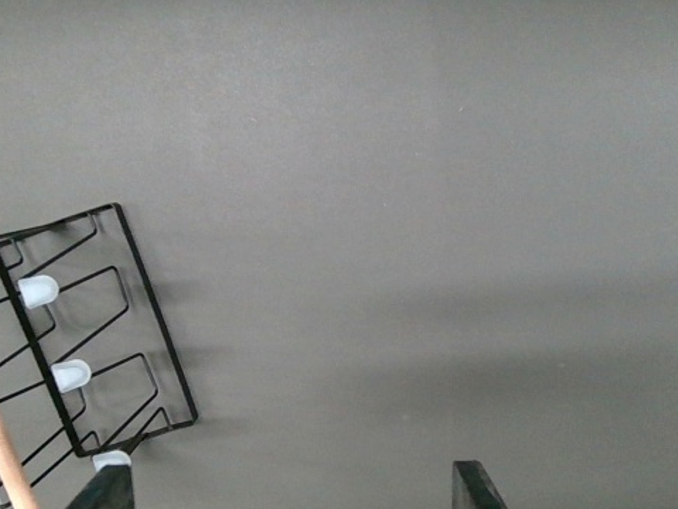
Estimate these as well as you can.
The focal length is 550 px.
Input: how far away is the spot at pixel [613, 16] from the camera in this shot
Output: Approximately 0.476 m
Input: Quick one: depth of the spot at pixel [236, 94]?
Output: Approximately 0.491 m
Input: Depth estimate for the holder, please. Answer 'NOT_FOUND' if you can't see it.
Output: Approximately 0.530 m
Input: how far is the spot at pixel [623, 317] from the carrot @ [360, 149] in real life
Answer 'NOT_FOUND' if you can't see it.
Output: NOT_FOUND
